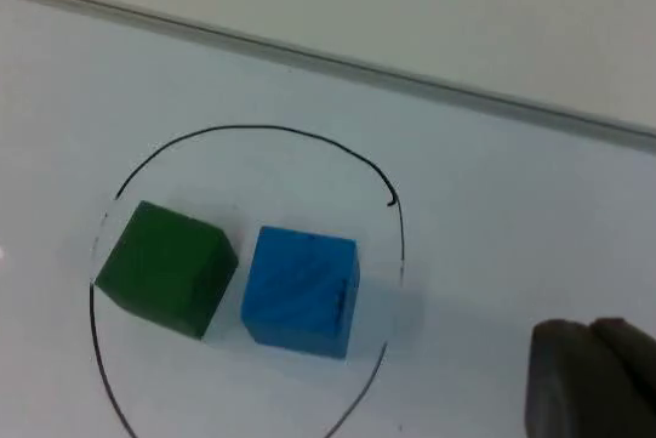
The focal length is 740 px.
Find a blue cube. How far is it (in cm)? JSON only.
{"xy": [300, 290], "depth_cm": 35.4}
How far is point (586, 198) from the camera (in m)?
0.418
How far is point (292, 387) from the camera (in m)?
0.383
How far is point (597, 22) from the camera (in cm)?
48.0
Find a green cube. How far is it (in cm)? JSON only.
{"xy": [167, 268], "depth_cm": 36.8}
